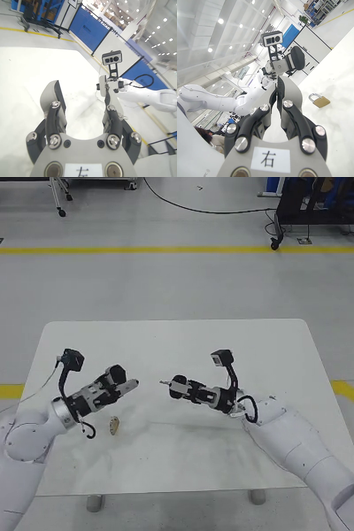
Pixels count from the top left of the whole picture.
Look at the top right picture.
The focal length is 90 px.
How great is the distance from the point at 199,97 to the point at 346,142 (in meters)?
0.564

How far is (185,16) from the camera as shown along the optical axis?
2.273 metres

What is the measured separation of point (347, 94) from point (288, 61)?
0.183 m

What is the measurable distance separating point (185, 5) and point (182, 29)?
2.177ft

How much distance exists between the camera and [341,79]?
0.279 metres

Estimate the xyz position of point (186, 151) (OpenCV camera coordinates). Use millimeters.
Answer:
(-265, 210, 307)

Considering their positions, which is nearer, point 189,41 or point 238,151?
point 238,151

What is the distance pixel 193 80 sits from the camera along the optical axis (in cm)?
408.7

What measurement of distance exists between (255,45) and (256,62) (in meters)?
1.214

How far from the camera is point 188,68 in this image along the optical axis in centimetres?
351.3

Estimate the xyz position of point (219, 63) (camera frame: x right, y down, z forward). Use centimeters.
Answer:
(-243.2, -132.2, 492.3)

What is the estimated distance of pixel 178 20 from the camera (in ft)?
7.297

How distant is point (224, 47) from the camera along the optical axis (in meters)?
4.389

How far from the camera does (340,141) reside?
0.181m

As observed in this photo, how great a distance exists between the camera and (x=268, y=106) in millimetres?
87

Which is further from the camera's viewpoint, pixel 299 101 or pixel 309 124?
pixel 299 101

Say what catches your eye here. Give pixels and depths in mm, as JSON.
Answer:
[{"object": "padlock", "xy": [321, 101], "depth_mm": 283}]

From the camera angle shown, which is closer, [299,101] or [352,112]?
[299,101]
